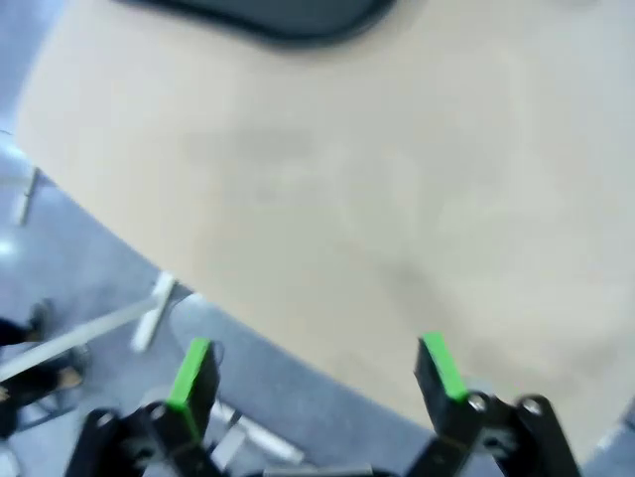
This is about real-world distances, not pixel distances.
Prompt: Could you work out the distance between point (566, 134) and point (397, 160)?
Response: It's about 107 mm.

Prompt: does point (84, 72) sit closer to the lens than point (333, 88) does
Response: no

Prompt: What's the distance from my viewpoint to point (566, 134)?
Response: It's 170 mm away.

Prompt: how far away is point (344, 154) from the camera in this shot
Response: I'd say 199 mm.

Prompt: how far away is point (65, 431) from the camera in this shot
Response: Maybe 1573 mm.

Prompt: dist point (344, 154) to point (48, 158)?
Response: About 260 mm.

